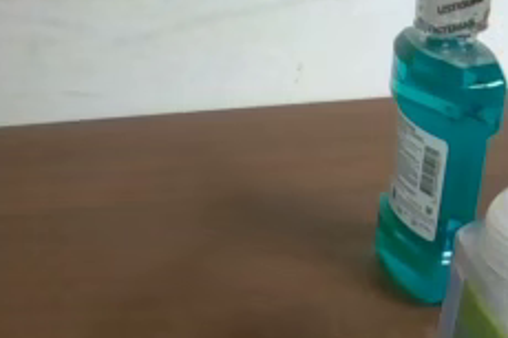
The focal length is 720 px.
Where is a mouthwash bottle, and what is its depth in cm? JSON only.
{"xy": [447, 76], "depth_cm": 33.1}
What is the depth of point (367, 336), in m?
0.369
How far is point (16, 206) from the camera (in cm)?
50.9
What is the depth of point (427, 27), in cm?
33.4
